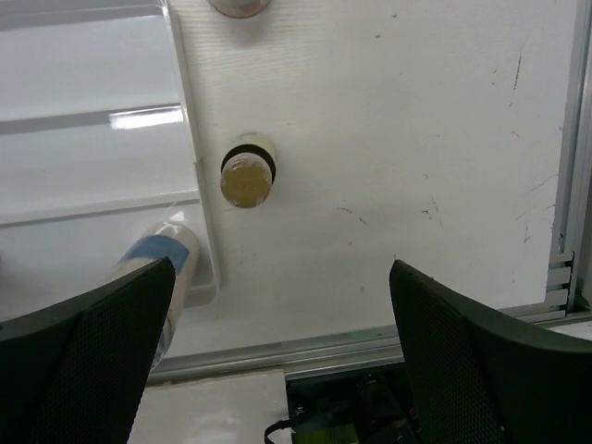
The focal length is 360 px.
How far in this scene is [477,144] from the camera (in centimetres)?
35.9

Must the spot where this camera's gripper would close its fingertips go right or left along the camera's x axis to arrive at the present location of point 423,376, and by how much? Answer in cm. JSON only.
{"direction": "right", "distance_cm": 4.5}

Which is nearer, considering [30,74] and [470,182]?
[30,74]

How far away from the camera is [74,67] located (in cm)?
29.8

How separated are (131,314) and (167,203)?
0.244m

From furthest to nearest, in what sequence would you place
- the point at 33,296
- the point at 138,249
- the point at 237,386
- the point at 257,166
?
the point at 237,386 > the point at 33,296 > the point at 138,249 > the point at 257,166

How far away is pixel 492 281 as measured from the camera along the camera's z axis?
16.02 inches

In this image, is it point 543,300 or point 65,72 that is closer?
point 65,72

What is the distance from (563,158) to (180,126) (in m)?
0.388

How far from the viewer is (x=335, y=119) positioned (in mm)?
339

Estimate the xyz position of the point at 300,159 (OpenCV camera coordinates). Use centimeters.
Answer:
(0.4, -6.5, 34.6)

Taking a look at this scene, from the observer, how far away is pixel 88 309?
0.091 m

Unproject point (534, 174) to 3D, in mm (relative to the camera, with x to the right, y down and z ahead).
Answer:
(248, -56, 374)

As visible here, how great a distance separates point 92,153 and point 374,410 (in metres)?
0.369

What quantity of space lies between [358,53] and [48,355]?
0.327m

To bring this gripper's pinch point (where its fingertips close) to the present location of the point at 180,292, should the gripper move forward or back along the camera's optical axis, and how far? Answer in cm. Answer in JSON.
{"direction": "forward", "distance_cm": 11.2}

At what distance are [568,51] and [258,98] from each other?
298mm

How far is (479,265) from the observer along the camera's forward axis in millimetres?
399

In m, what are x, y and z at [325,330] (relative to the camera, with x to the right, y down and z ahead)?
(0.032, 0.115, 0.404)

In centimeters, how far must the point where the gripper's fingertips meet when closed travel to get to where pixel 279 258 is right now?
22.5

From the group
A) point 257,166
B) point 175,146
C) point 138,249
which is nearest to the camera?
point 257,166

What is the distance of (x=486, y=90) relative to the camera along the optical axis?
13.56 inches

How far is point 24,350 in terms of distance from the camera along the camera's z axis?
0.223 feet

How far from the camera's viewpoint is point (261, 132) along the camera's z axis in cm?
33.5

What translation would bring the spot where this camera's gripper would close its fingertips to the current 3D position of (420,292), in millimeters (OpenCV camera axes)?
(45, 4, -37)

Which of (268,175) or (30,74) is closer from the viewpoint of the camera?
(268,175)

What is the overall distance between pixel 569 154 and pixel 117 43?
0.448 m
